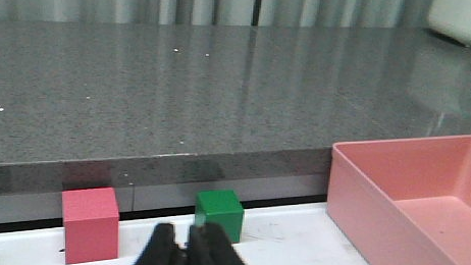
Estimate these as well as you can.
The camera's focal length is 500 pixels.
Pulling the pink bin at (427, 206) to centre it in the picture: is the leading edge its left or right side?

left

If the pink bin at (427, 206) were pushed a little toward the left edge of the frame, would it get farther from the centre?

no

